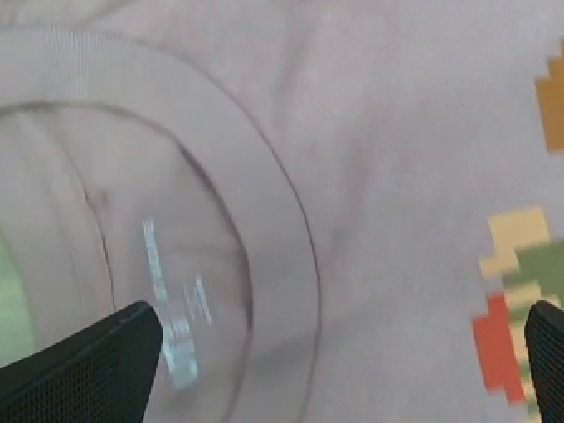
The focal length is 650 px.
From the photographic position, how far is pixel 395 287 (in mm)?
224

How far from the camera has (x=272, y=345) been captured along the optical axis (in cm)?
21.9

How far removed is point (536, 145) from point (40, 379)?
0.191 m

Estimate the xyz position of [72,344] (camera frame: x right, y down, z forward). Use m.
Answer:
(-0.037, 0.024, 0.121)

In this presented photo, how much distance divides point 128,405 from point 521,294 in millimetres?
152

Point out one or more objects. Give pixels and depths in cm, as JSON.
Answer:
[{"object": "collar", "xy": [231, 161], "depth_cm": 22.0}]

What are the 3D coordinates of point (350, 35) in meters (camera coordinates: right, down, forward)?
(0.024, -0.061, 0.225)

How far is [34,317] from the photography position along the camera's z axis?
21.2 cm

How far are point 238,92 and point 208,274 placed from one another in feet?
0.200

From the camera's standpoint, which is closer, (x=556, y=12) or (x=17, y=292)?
(x=17, y=292)

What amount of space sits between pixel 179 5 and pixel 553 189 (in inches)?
5.76

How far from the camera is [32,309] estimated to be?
0.696ft

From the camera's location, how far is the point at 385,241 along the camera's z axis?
0.737 feet

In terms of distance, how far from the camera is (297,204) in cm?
22.2

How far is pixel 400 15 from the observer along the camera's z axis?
227 mm

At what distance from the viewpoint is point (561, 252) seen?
0.231 metres
